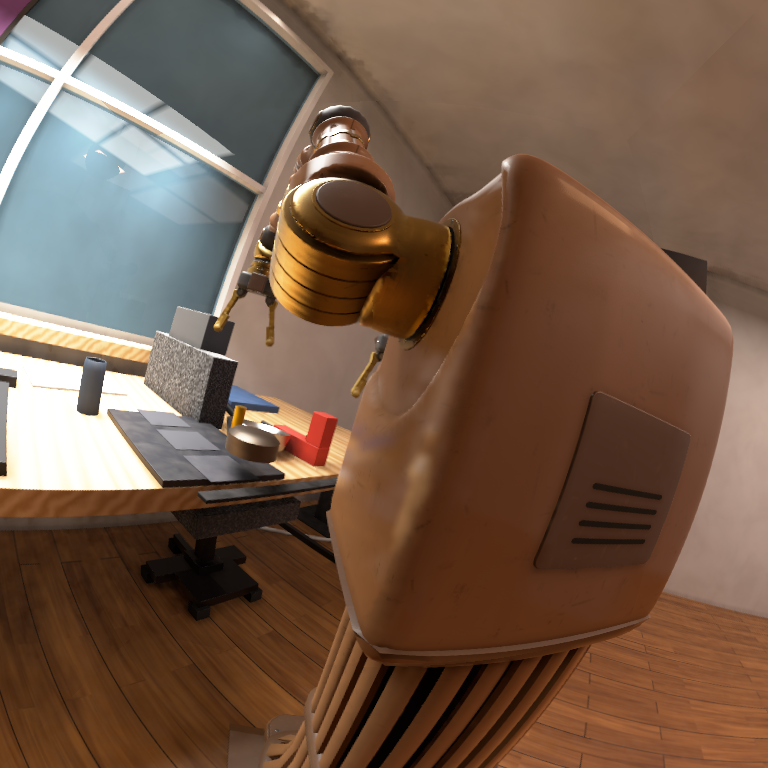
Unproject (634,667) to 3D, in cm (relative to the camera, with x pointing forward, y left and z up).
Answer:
(107.6, -124.3, -140.7)

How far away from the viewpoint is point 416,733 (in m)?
0.214

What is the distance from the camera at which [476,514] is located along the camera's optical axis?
7.15 inches

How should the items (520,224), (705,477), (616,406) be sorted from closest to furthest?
(520,224), (616,406), (705,477)

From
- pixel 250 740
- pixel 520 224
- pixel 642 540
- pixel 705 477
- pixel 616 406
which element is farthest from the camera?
pixel 250 740

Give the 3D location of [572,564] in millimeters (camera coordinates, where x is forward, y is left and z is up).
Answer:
(202, -129, -124)

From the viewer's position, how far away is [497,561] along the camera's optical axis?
188 mm

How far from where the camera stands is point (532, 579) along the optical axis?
19.7 cm

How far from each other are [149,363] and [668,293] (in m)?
1.326

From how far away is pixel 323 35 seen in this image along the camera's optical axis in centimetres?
128.9

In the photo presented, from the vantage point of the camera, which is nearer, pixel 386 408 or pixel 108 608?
pixel 386 408

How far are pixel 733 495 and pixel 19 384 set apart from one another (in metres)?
3.976

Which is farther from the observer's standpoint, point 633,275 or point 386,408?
point 386,408

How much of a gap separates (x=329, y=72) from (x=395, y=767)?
235.5 centimetres

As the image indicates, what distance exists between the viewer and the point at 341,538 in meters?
0.297

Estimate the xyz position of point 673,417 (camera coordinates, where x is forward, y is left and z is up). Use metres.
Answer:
(0.221, -0.230, -0.027)

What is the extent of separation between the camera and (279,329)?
1828 mm

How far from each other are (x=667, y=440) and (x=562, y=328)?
0.145 metres

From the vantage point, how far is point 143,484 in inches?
17.99

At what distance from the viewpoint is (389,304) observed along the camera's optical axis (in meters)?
0.264

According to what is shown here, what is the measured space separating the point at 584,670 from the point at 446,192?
3.459 m

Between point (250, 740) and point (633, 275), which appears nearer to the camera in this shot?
point (633, 275)

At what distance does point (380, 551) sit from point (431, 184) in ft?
9.900
